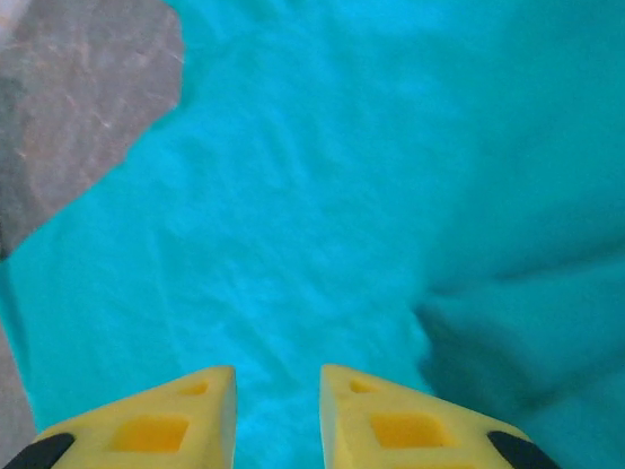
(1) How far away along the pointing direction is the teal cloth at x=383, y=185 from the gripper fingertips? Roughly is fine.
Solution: About 4 inches.
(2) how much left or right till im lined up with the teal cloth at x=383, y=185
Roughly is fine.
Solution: 2 inches to the right.
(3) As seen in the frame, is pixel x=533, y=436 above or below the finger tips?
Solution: Below.
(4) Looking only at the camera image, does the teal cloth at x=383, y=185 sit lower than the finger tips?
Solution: No.
